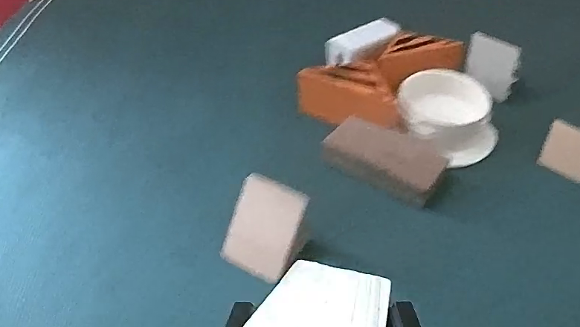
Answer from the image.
Suppose the camera faces due south. Is the brown block located at column 400, row 164 on the east or west side of the tan cube located at column 569, row 150?
east
If a robot asked for the item further right, in the camera's view, chose wrongly, which did it take, the brown block located at column 400, row 164 or the tan cube located at column 569, row 150?
the brown block
